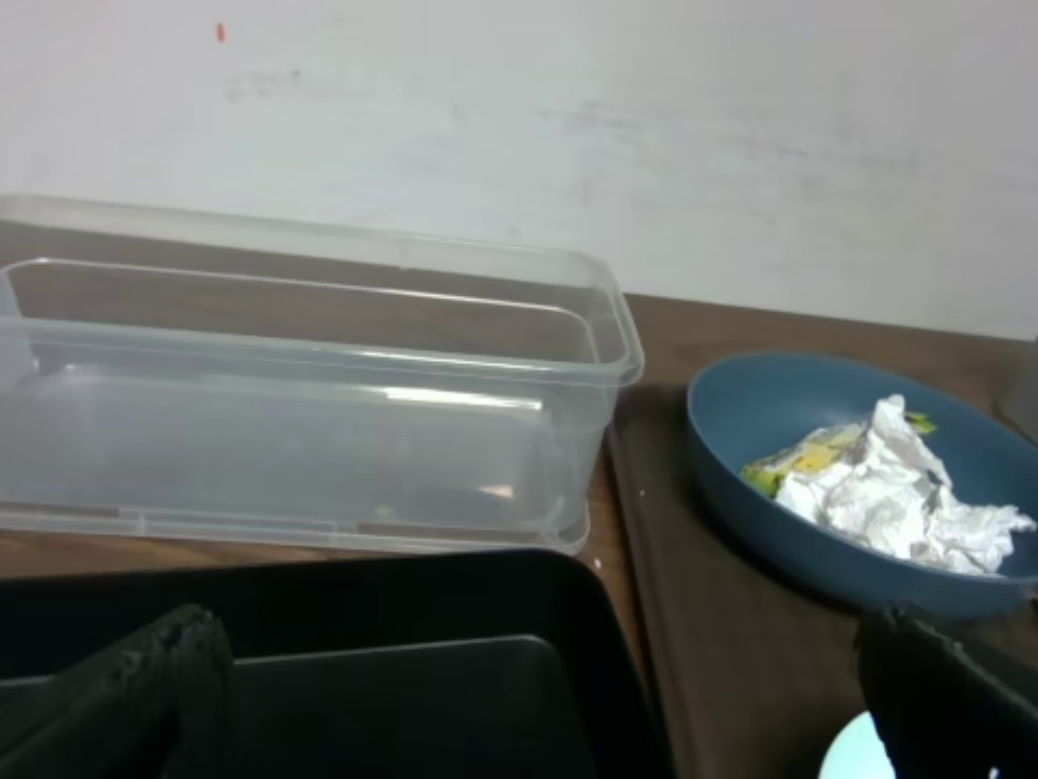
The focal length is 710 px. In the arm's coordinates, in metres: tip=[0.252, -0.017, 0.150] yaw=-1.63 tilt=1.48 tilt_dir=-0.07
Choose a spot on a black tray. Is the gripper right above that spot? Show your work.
Black tray: pixel (435, 667)
Going straight down, the gripper lands: below the image
Offset right in the image ≈ -0.015 m
Offset up in the image ≈ 0.112 m
Image right, in the arm's axes = (cos(yaw), sin(yaw)) = (cos(-1.63), sin(-1.63)) = (-0.059, -0.998)
Image up, in the arm's axes = (-sin(yaw), cos(yaw)) = (0.998, -0.059)
Move = offset right × image right + offset up × image up = -0.015 × (-0.059, -0.998) + 0.112 × (0.998, -0.059) = (0.113, 0.008) m
Target = tip + move = (0.252, -0.017) + (0.113, 0.008) = (0.365, -0.009) m
Distance to move = √(0.113² + 0.008²) = 0.113 m
Lined up (within 0.02 m)? 0.113 ≥ 0.02, so no
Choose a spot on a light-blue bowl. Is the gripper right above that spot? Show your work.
Light-blue bowl: pixel (766, 397)
Going straight down, the gripper lands: below the image
Offset right in the image ≈ 0.163 m
Offset up in the image ≈ 0.308 m
Image right, in the arm's axes = (cos(yaw), sin(yaw)) = (cos(-1.63), sin(-1.63)) = (-0.059, -0.998)
Image up, in the arm's axes = (-sin(yaw), cos(yaw)) = (0.998, -0.059)
Move = offset right × image right + offset up × image up = 0.163 × (-0.059, -0.998) + 0.308 × (0.998, -0.059) = (0.298, -0.181) m
Target = tip + move = (0.252, -0.017) + (0.298, -0.181) = (0.550, -0.198) m
Distance to move = √(0.298² + (-0.181)²) = 0.349 m
Lined up (within 0.02 m)? 0.349 ≥ 0.02, so no
